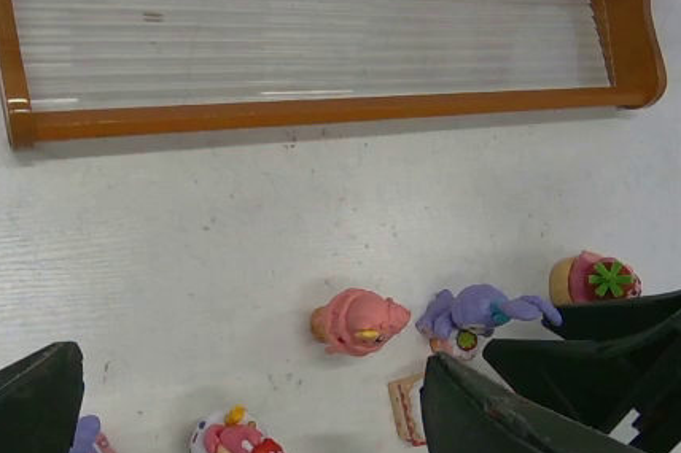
A vertical partition drawn in the image halfway between the purple bunny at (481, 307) and the pink figurine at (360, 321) splits the picture in two. Which part holds the purple bunny: left or right?
A: left B: right
B: right

If the picture were rotated 90 degrees clockwise, would the pink figurine appear below or above the purple bunny?
A: above B: below
A: above

